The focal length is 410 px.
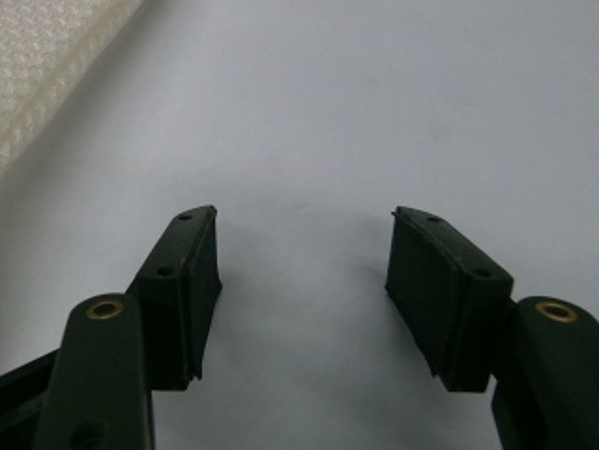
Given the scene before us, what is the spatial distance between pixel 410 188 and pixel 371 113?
1.27 inches

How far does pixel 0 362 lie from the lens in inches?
3.13

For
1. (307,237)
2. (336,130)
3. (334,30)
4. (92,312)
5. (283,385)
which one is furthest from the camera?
(334,30)

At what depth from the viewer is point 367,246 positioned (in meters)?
0.118

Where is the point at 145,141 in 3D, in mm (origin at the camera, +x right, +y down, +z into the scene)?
(-51, -27, 129)

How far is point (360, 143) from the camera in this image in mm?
137

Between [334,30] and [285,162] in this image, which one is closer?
[285,162]

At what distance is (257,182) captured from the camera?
0.126m

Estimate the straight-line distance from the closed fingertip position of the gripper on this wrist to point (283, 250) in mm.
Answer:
6

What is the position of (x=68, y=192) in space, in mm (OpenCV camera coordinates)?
(-70, -10, 118)

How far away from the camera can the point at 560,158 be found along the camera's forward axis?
14.2 centimetres

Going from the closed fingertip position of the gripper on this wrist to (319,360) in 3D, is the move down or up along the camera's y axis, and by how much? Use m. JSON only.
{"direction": "down", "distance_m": 0.027}

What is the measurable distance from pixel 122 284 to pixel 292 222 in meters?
0.050

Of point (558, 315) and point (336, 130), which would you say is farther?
point (336, 130)

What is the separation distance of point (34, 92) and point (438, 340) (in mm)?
121

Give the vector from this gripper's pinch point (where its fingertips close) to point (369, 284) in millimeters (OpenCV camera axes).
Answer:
(19, 10, 0)

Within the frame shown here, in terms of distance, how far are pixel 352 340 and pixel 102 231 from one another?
0.249ft

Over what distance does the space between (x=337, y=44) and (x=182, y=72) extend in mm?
61

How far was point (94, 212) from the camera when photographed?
0.379 ft

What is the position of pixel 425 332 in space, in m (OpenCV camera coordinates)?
(0.024, 0.021, 0.081)

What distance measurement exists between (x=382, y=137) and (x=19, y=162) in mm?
118

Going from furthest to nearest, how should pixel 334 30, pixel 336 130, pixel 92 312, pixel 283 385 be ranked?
pixel 334 30 > pixel 336 130 > pixel 283 385 > pixel 92 312

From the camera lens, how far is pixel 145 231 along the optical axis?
114mm

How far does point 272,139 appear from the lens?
0.134 metres

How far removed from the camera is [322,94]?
14.7 centimetres

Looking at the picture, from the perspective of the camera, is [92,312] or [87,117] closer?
[92,312]

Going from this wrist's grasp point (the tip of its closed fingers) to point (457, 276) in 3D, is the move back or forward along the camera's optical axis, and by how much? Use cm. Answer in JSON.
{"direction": "back", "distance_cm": 4.1}
